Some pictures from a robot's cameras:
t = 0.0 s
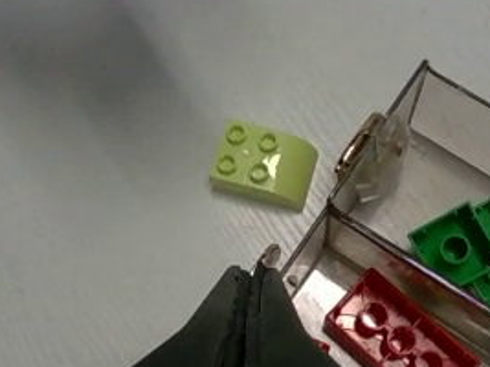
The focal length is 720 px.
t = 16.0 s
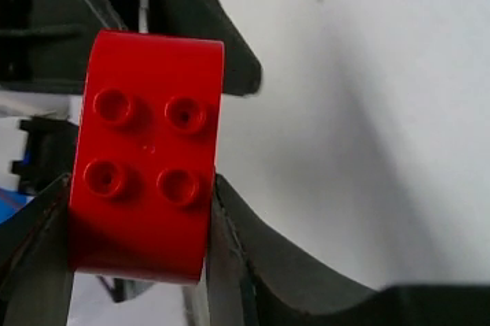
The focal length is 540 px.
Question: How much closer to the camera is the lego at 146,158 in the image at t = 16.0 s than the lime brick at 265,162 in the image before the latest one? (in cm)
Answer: 22.5 centimeters

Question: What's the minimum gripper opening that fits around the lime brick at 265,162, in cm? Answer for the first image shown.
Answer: 4.9 centimeters

